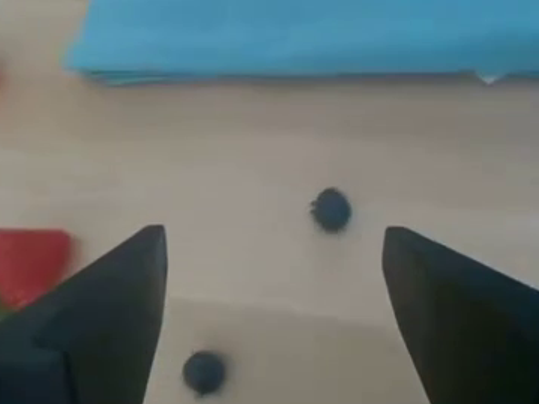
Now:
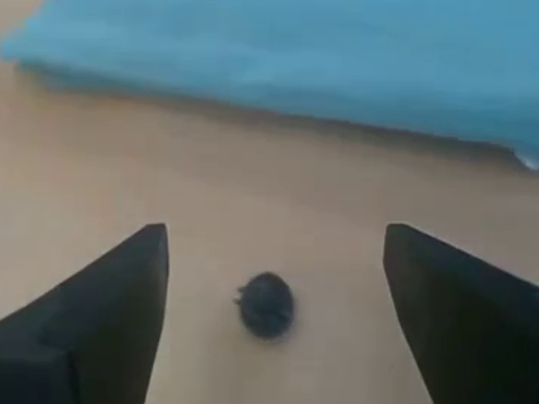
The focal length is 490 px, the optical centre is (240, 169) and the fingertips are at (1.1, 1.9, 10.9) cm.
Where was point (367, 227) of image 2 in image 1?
[390, 145]
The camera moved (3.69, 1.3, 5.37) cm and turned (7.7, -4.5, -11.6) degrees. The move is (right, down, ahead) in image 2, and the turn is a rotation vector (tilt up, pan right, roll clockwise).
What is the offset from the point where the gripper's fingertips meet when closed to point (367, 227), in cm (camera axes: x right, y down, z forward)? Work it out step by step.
Same point in image 1: (390, 145)
Lens distortion: small
Corrected for the turn = (390, 145) rotated by (-7.7, 4.5, 11.6) degrees = (429, 247)
Parallax in x = 429 - 367 = 62 px
Pixels from centre = 429 - 240 = 189 px
Depth = (focal length * move right - pixels from centre * move ahead) / parallax = (490 * 3.69 - 189 * 5.37) / 62 = (1808.1 - 1014.93) / 62 = 793.17 / 62 = 12.8 cm
Right of the camera = (x - centre x) * depth / focal length = (367 - 240) * 12.8 / 490 = 3.3 cm
Down from the camera = (y - centre y) * depth / focal length = (227 - 169) * 12.8 / 490 = 1.5 cm
Offset = (right, down, depth) - fingertips = (3.3, 1.5, 12.8) - (1.1, 1.9, 10.9) = (2.2, -0.4, 1.9) cm
Would closing now pinch that exact spot? no
